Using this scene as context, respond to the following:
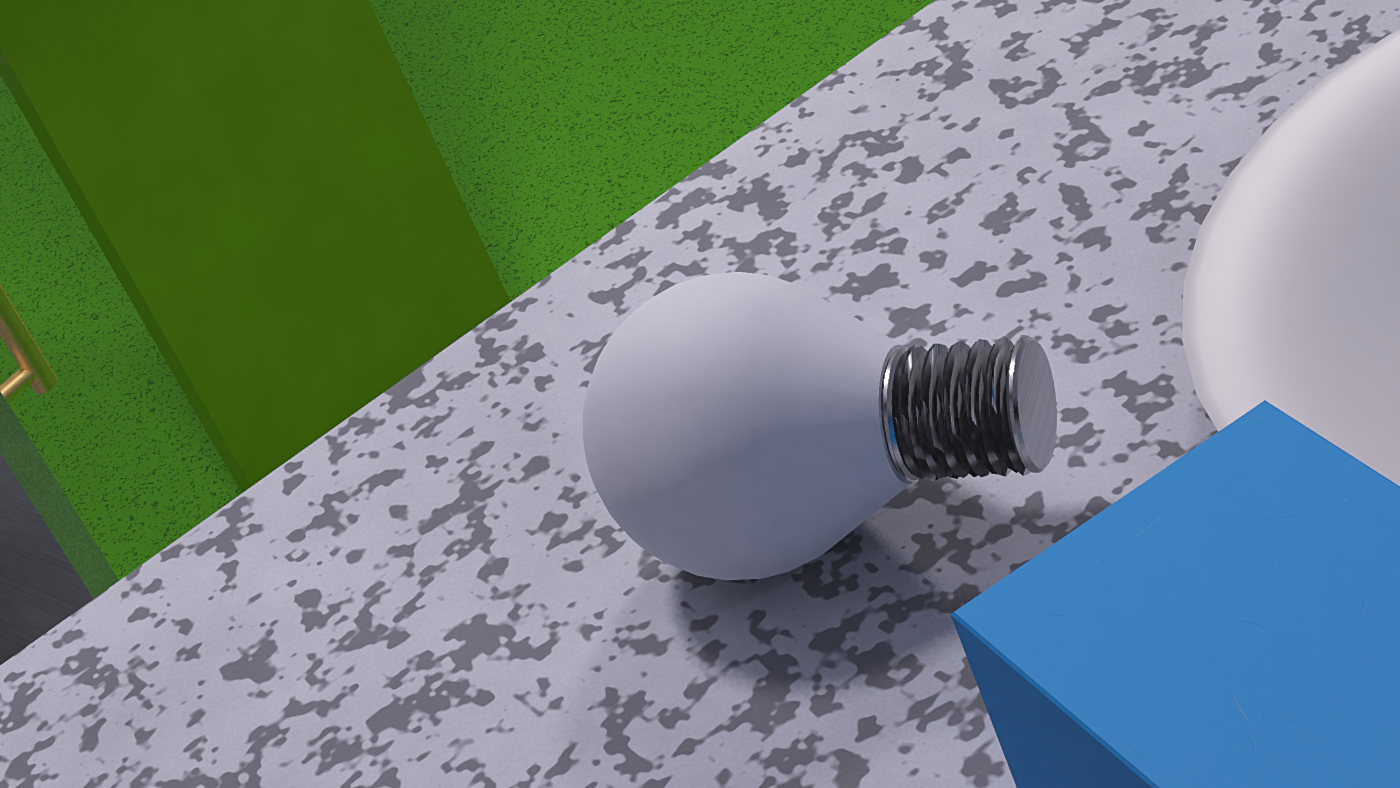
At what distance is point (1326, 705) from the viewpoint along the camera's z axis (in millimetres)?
377

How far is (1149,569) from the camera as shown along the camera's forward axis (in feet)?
1.341

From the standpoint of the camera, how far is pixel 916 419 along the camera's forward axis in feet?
1.633

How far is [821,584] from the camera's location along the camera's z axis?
525mm

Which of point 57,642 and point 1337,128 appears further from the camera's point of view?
point 57,642

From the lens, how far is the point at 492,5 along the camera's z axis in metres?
2.303

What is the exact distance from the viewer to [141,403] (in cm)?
200.2

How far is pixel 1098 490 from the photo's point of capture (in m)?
0.519

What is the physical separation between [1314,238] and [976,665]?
15.7 cm

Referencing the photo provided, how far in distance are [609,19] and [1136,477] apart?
1.734 meters

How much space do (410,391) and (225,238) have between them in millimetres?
1099

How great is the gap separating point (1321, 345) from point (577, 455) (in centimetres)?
16.1

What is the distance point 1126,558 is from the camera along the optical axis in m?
0.412

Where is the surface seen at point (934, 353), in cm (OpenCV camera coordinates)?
(4.3, -0.7, 50.1)

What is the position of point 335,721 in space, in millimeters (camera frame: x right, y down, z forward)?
(-72, 65, 541)

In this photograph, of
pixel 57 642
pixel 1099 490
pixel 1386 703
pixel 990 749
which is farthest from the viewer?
pixel 57 642
